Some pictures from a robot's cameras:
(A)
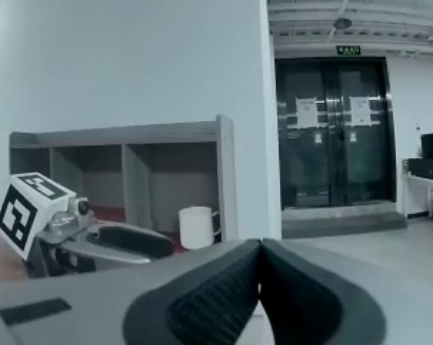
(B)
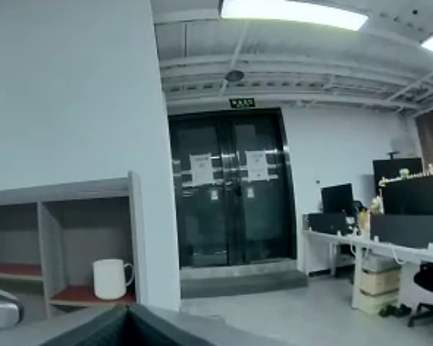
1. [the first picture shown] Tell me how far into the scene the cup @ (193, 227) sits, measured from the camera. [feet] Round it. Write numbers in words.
two feet
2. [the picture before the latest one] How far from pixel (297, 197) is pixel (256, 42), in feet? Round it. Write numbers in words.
ten feet
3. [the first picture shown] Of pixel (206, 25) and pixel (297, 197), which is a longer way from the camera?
pixel (297, 197)
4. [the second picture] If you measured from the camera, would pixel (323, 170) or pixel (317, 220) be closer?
pixel (317, 220)
